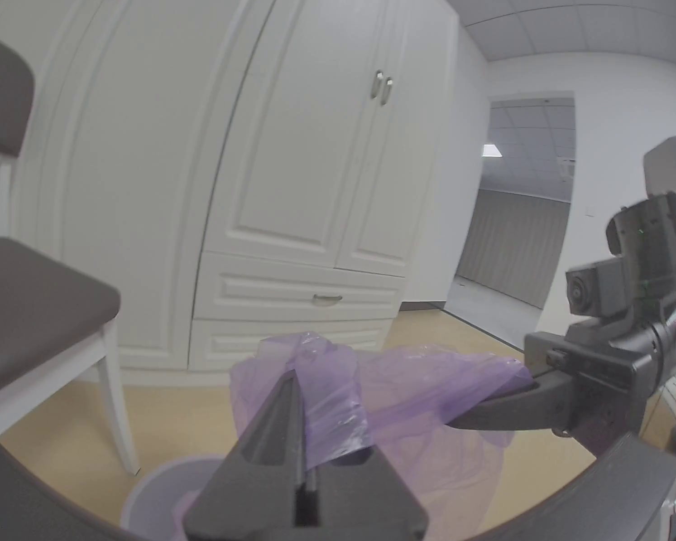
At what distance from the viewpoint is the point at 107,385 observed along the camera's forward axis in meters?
0.222

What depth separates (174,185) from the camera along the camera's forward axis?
408 mm

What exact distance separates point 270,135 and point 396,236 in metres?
0.561

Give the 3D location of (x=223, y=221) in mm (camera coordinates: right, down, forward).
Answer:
(-266, -114, 498)

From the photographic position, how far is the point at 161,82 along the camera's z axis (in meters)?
0.310

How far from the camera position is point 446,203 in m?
1.985

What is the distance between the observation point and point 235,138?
0.448 meters

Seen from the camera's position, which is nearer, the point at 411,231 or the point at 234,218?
the point at 234,218

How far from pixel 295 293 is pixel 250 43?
0.674m

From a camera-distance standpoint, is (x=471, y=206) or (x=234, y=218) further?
(x=471, y=206)

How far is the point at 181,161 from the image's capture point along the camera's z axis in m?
0.399

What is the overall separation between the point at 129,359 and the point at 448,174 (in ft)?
7.685

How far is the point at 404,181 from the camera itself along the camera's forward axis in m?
0.799

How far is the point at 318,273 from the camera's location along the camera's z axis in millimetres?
703

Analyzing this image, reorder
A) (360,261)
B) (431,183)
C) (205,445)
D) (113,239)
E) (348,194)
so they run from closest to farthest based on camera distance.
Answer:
1. (113,239)
2. (205,445)
3. (348,194)
4. (360,261)
5. (431,183)

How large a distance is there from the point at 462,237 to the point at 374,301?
1885mm

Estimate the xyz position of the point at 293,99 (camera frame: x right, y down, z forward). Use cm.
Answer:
(-10.0, -42.4, 49.0)

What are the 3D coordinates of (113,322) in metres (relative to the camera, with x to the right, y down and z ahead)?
(-0.292, 0.075, 0.222)

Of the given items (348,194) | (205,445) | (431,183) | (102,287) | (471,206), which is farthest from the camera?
(471,206)

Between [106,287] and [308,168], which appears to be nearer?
[106,287]

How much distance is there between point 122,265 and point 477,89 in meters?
3.059

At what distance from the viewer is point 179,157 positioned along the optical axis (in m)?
0.394

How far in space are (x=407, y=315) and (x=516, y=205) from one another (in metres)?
5.336
